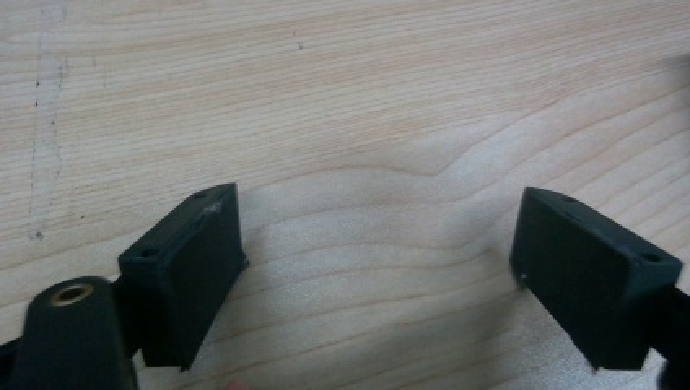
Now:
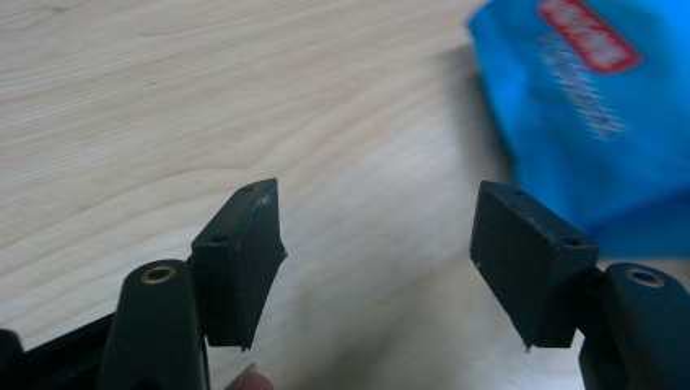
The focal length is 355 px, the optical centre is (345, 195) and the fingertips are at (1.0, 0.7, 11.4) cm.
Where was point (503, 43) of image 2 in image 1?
out of view
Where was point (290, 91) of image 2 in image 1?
[478, 83]
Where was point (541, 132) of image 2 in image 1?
out of view
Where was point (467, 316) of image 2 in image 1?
out of view
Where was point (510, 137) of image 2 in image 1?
out of view
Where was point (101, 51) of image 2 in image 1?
[243, 0]
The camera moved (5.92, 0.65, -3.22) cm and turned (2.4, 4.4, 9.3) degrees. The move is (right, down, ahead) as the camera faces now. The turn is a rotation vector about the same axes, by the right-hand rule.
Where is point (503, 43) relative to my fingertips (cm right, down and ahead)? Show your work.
In image 1: out of view, so can't triangulate
Depth ≈ 14.5 cm
Right of the camera = (x - centre x) * depth / focal length = (503 - 345) * 14.5 / 355 = 6.5 cm
Down from the camera = (y - centre y) * depth / focal length = (43 - 195) * 14.5 / 355 = -6.2 cm
From the fingertips = (right, down, depth) - fingertips = (6.5, -6.2, 14.5) - (1.0, 0.7, 11.4) = (5.5, -6.9, 3.1) cm
Would the fingertips close on that exact spot? no
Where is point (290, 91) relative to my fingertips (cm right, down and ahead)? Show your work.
In image 1: (478, 83)
Lens distortion: small
Without the rotation = (478, 83) rotated by (-2.4, -4.4, -9.3) degrees = (429, 84)
Disparity in x = 429 - 290 = 139 px
Pixels from centre = 429 - 345 = 84 px
Depth = (focal length * move right - pixels from centre * move ahead) / disparity = (355 * 5.92 - 84 * (-3.22)) / 139 = (2101.6 - (-270.48)) / 139 = 2372.08 / 139 = 17.1 cm
Right of the camera = (x - centre x) * depth / focal length = (290 - 345) * 17.1 / 355 = -2.6 cm
Down from the camera = (y - centre y) * depth / focal length = (91 - 195) * 17.1 / 355 = -5.0 cm
From the fingertips = (right, down, depth) - fingertips = (-2.6, -5.0, 17.1) - (1.0, 0.7, 11.4) = (-3.6, -5.7, 5.7) cm
Would the fingertips close on that exact spot? no
